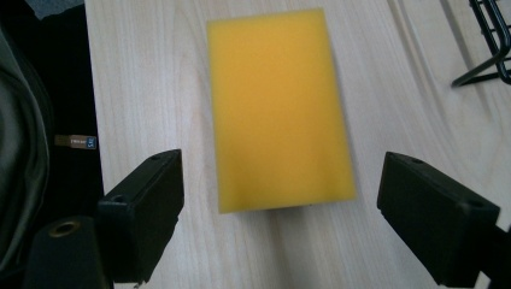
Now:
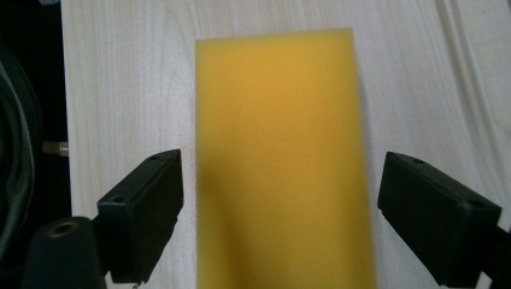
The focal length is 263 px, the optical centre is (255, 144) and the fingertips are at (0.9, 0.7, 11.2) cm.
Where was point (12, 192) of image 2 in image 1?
[30, 177]
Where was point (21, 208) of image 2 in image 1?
[38, 194]
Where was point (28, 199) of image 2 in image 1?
[44, 185]
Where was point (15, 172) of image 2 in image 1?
[32, 161]
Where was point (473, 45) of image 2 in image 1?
[415, 24]
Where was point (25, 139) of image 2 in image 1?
[41, 131]
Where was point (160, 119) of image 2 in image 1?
[176, 108]
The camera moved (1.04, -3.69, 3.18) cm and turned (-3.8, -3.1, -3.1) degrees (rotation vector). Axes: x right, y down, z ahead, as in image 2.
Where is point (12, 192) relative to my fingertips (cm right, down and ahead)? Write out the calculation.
Same point in image 1: (30, 177)
Lens distortion: small
With the camera's turn undone = (30, 177) rotated by (3.8, 3.1, 3.1) degrees = (54, 147)
Parallax in y = 147 − 192 = -45 px
Pixels from centre = 147 − 144 = 3 px
Depth = (focal length × move down − pixels from centre × move ahead) ÷ parallax = (263 × (-3.69) − 3 × 3.18) ÷ (-45) = (-970.47 − 9.54) ÷ (-45) = -980.01 ÷ (-45) = 21.8 cm
Right of the camera ≈ -20.3 cm
Down from the camera ≈ 4.0 cm
Offset = (right, down, depth) − fingertips = (-20.3, 4.0, 21.8) − (0.9, 0.7, 11.2) = (-21.2, 3.3, 10.6) cm
Between the fingers? no
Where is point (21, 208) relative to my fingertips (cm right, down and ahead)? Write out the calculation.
Same point in image 1: (38, 194)
Lens distortion: small
With the camera's turn undone = (38, 194) rotated by (3.8, 3.1, 3.1) degrees = (61, 164)
Parallax in y = 164 − 208 = -44 px
Pixels from centre = 164 − 144 = 20 px
Depth = (focal length × move down − pixels from centre × move ahead) ÷ parallax = (263 × (-3.69) − 20 × 3.18) ÷ (-44) = (-970.47 − 63.6) ÷ (-44) = -1034.07 ÷ (-44) = 23.5 cm
Right of the camera ≈ -21.1 cm
Down from the camera ≈ 5.8 cm
Offset = (right, down, depth) − fingertips = (-21.1, 5.8, 23.5) − (0.9, 0.7, 11.2) = (-22.0, 5.1, 12.3) cm
Between the fingers? no
